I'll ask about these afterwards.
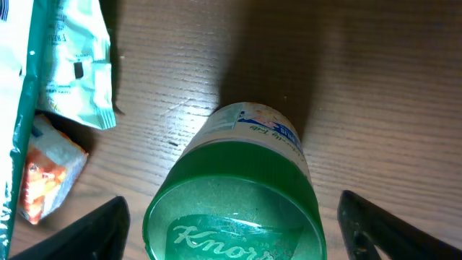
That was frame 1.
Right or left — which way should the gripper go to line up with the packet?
left
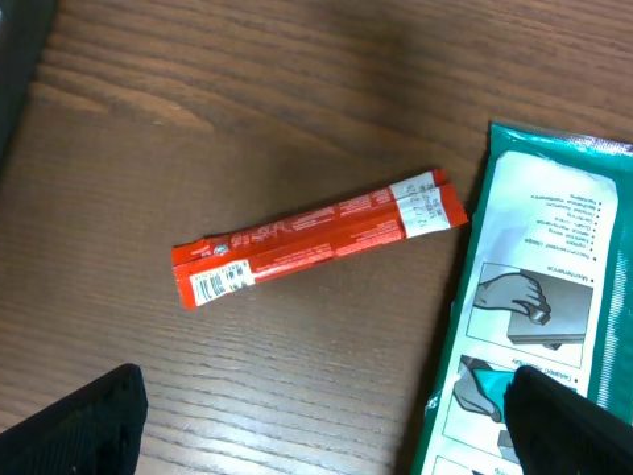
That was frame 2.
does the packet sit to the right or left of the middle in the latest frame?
right
